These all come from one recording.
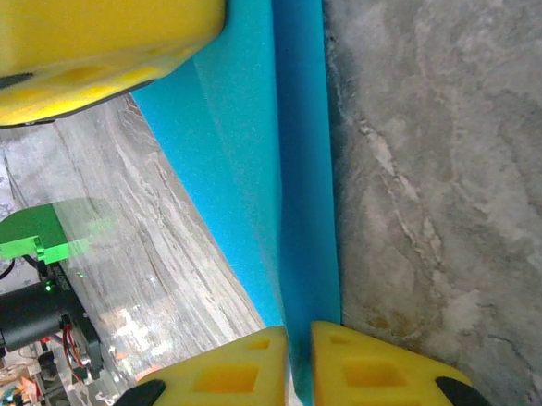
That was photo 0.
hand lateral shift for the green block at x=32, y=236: 24 cm to the left
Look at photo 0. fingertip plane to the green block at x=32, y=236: 21 cm
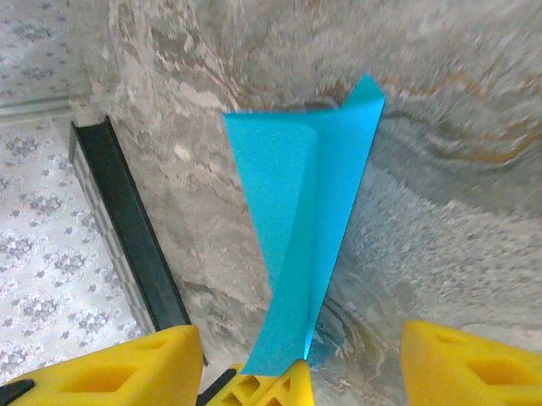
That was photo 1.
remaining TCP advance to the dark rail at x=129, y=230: 33 cm
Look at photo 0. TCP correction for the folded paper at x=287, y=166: 0 cm to the left, 5 cm up
